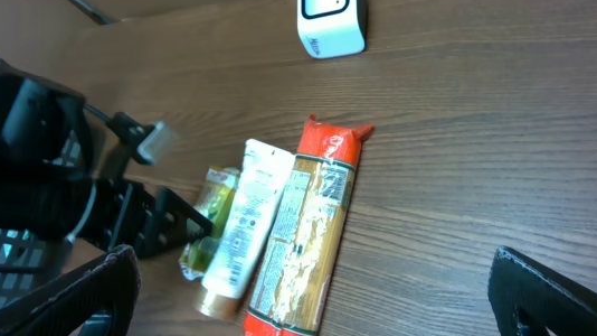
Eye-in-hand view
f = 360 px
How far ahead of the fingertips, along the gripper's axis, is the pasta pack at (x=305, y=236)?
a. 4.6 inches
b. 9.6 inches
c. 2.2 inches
b.
